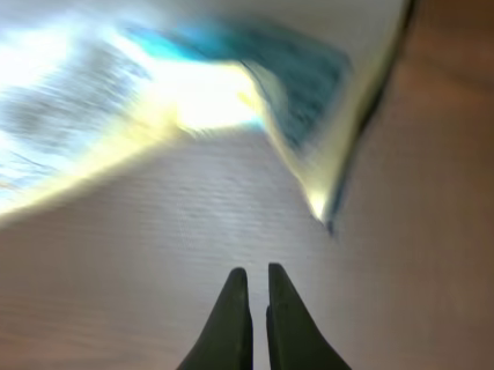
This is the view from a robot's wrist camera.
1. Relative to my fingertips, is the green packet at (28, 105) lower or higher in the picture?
In the picture, the green packet at (28, 105) appears higher than the fingertips.
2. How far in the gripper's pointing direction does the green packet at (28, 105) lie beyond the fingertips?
8.6 cm from the fingertips.
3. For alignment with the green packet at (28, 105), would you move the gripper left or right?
left
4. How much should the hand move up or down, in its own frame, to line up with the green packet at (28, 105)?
It's 2.5 cm up.
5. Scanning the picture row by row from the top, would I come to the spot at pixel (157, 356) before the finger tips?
No.
